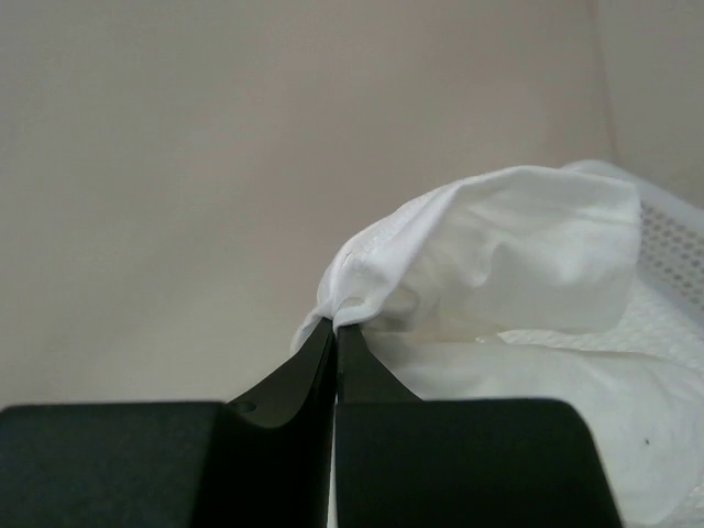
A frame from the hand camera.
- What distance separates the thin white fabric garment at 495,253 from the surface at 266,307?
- 37.3 cm
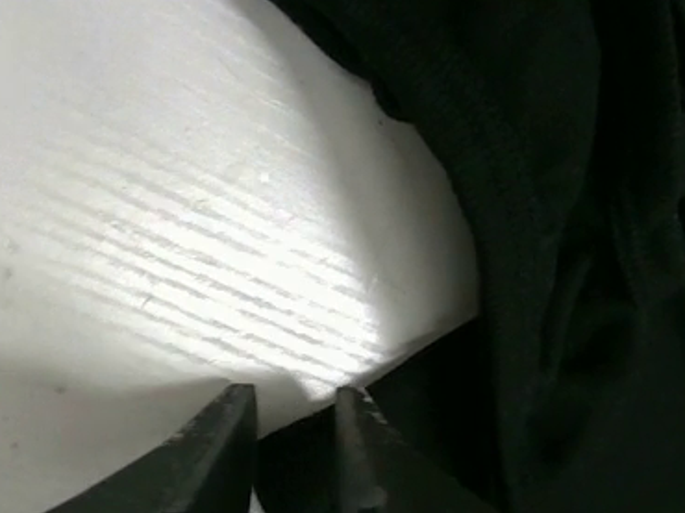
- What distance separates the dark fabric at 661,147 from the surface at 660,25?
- 2.4 cm
